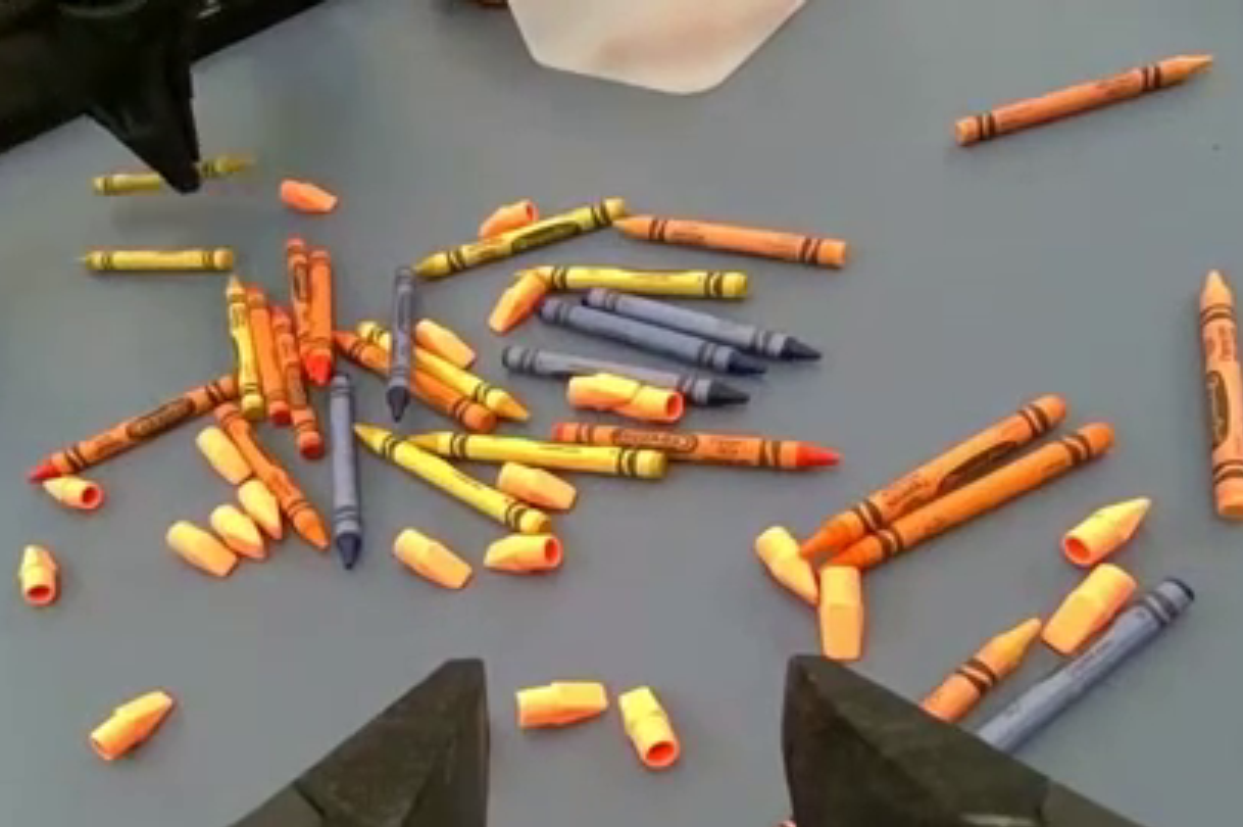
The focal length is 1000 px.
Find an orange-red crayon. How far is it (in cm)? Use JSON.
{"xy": [1063, 454], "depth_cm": 27.9}
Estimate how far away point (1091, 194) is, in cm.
34.5
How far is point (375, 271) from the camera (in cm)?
42.3
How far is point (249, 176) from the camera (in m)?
0.495
